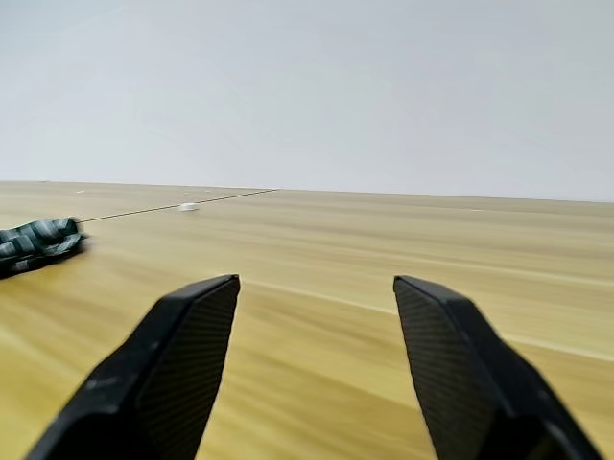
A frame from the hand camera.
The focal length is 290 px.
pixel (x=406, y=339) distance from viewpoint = 9 centimetres
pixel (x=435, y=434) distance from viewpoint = 7 centimetres
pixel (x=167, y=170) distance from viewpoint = 79 centimetres
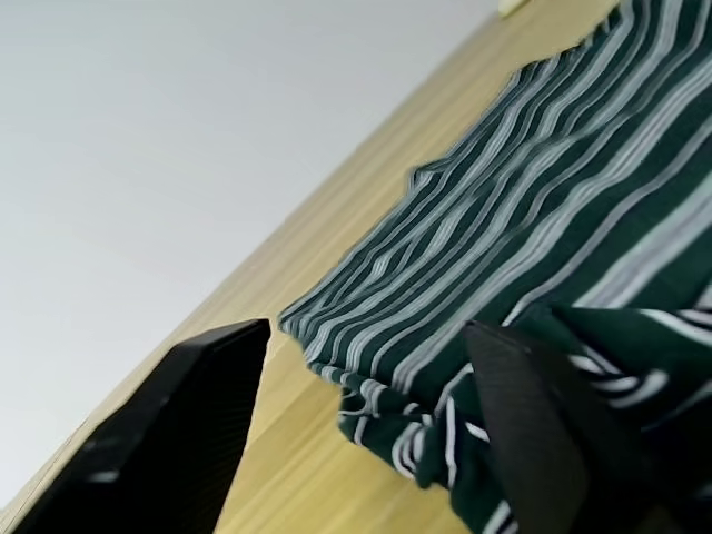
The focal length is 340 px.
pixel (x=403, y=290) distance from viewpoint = 22 centimetres
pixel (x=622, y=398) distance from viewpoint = 9 centimetres
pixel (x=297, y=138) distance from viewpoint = 58 centimetres
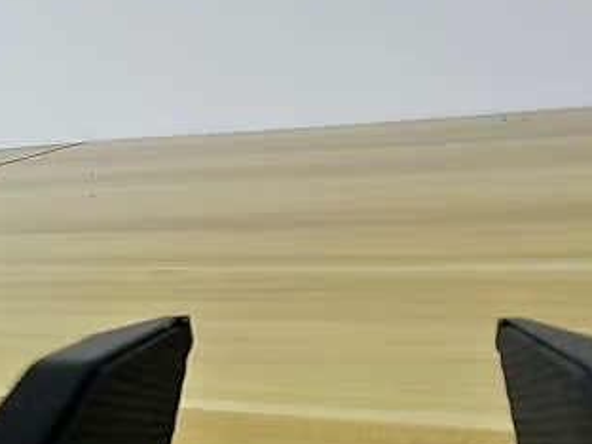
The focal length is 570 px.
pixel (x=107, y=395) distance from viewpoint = 7 centimetres
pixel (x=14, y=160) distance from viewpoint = 72 centimetres
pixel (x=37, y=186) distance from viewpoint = 58 centimetres
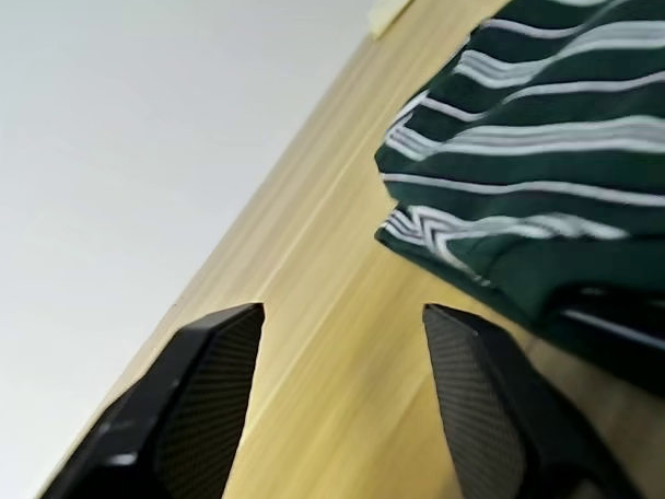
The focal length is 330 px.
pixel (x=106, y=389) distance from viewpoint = 48 centimetres
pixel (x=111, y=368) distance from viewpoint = 48 centimetres
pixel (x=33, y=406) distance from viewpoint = 44 centimetres
